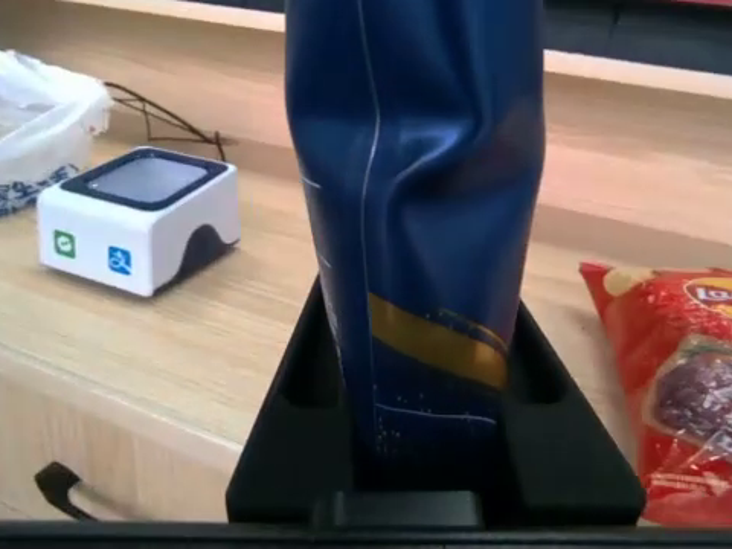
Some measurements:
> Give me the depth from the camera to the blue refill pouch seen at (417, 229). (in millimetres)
approx. 60 mm
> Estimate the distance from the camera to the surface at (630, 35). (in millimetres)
approx. 1738 mm
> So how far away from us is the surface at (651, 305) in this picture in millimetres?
approx. 296 mm
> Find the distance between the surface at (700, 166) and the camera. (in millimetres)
approx. 540 mm
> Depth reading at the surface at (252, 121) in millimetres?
approx. 730 mm
